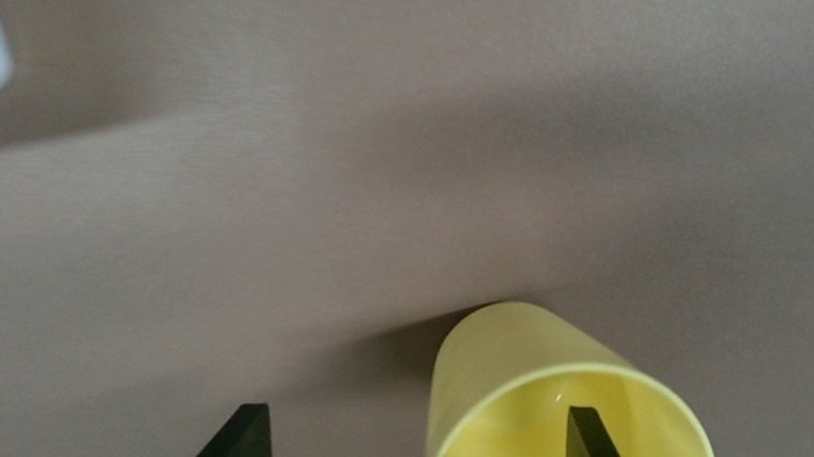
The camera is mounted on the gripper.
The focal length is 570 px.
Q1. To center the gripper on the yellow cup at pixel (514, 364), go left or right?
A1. Right

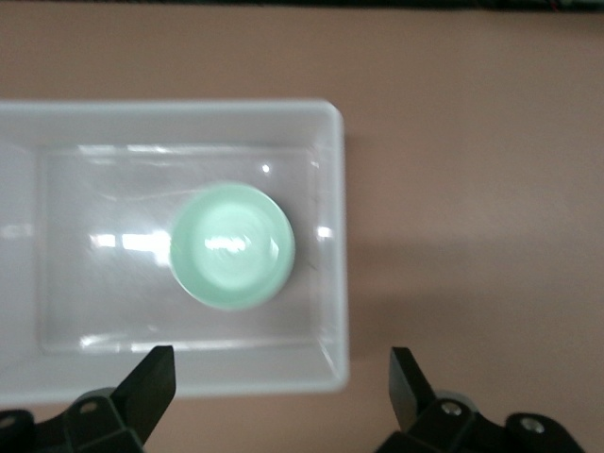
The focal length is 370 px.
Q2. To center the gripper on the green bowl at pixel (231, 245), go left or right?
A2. Left

